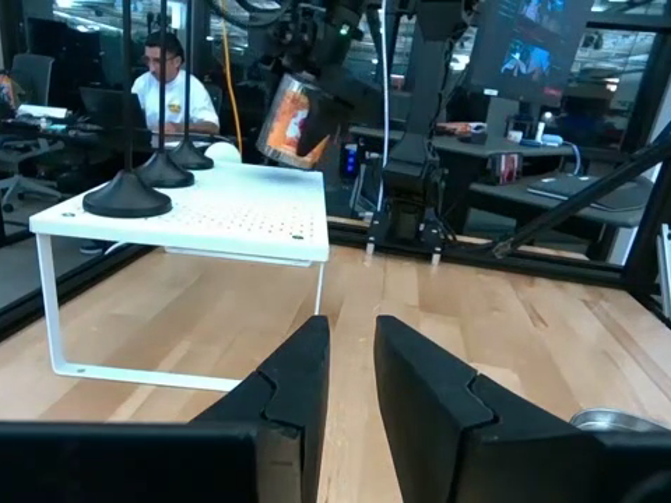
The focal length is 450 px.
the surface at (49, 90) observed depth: 261 cm.
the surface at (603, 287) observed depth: 72 cm.
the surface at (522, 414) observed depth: 6 cm.
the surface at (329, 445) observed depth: 33 cm.
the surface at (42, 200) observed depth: 298 cm.
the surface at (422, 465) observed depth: 7 cm.
